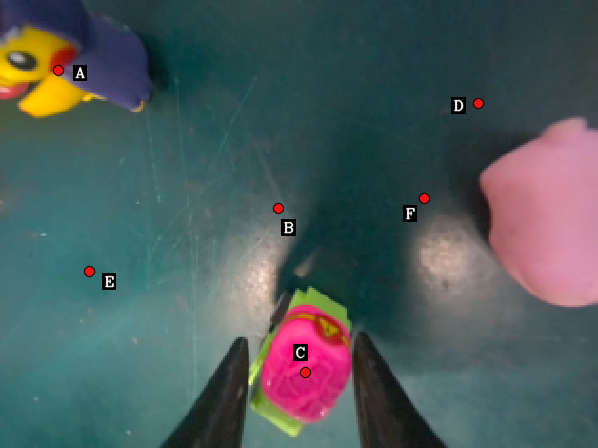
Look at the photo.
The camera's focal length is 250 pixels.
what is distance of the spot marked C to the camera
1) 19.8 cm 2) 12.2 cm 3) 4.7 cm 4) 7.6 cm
4) 7.6 cm
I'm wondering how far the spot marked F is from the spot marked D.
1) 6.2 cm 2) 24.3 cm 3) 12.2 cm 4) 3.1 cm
4) 3.1 cm
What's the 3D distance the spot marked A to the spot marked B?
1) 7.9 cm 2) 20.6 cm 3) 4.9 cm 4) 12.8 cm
1) 7.9 cm
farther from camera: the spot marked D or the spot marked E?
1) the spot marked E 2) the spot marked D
1) the spot marked E
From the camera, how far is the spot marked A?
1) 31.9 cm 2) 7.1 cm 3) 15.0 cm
2) 7.1 cm
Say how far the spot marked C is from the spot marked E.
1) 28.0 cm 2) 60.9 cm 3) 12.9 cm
3) 12.9 cm
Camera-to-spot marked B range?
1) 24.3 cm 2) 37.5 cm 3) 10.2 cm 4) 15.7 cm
3) 10.2 cm
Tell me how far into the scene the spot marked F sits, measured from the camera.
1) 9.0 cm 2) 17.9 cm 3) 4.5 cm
1) 9.0 cm
